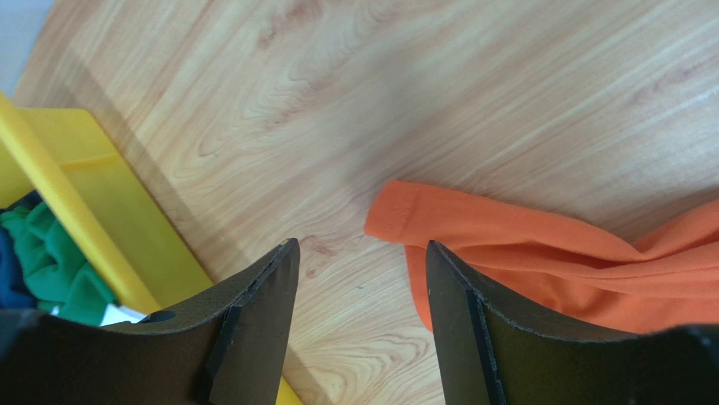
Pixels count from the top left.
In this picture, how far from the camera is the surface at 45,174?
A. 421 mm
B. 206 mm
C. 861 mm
B
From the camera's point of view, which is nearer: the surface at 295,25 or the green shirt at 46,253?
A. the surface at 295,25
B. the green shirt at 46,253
A
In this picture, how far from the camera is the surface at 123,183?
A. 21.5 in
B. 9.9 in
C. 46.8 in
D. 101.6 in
B
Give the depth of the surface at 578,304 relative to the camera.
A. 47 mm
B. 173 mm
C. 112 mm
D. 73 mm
B
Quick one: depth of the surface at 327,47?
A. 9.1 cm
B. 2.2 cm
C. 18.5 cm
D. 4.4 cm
C
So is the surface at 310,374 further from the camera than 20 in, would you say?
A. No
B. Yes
A
